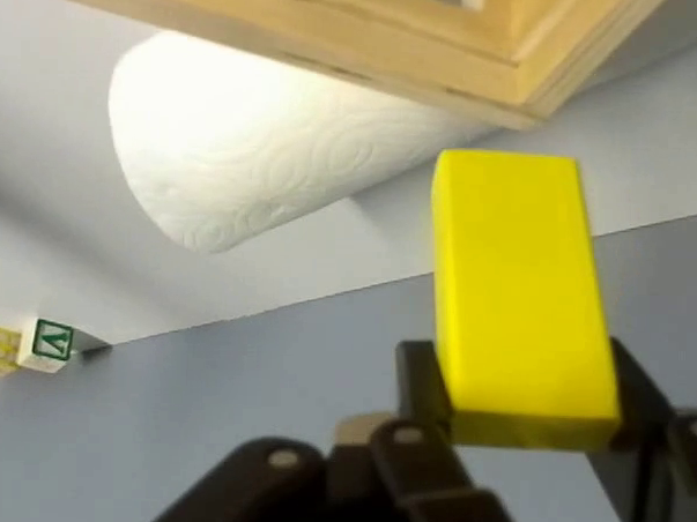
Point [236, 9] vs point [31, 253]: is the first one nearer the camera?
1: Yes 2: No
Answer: 1: Yes
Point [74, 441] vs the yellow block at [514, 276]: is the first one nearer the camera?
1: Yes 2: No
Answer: 2: No
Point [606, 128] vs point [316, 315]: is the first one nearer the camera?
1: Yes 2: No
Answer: 1: Yes
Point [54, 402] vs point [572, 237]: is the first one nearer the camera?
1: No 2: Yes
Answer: 1: No
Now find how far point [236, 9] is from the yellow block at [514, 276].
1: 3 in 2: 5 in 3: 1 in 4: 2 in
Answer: 1: 3 in
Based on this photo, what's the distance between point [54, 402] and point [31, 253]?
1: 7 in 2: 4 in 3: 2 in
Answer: 1: 7 in
